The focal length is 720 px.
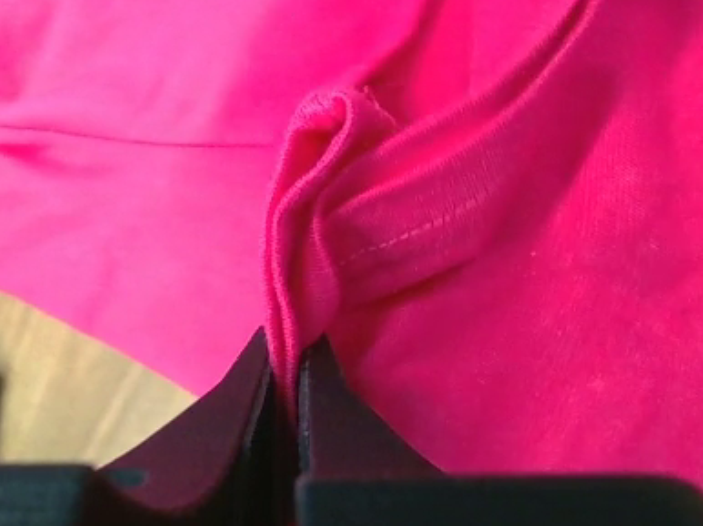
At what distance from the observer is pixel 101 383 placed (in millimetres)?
285

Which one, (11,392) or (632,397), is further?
(11,392)

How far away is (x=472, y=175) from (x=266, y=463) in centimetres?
9.6

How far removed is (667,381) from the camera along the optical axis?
0.166 m

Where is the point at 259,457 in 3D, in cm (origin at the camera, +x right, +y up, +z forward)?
(-1.1, -2.2, 8.2)

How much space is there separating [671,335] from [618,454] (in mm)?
30

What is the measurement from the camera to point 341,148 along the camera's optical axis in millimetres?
152

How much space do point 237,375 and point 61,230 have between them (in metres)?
0.189

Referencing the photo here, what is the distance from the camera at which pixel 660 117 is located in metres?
0.167

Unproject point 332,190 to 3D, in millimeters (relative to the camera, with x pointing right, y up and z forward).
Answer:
(-4, 15, 151)

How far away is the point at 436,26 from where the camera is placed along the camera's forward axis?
0.656 feet

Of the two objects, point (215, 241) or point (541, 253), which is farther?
point (215, 241)

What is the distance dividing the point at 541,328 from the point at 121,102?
170 millimetres

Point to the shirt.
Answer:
[643, 173]

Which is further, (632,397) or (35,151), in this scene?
(35,151)

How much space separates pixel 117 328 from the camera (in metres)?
0.260

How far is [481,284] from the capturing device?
17.6 cm

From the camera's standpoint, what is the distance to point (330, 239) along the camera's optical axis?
15.3 centimetres
